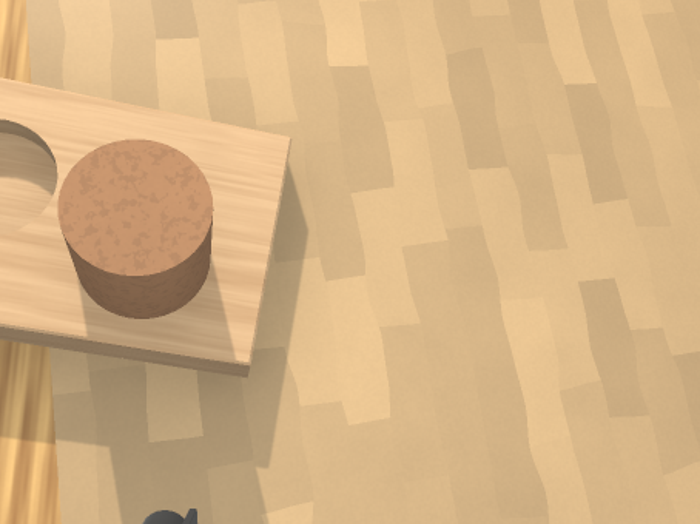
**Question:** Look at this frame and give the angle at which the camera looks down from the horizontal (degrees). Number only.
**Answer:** 69

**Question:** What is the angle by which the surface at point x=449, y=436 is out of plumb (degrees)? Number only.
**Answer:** 90

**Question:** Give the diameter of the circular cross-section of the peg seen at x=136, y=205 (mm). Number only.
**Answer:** 26

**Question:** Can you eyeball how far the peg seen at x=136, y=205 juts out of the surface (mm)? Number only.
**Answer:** 27

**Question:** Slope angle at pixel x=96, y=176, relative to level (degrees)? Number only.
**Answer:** 0

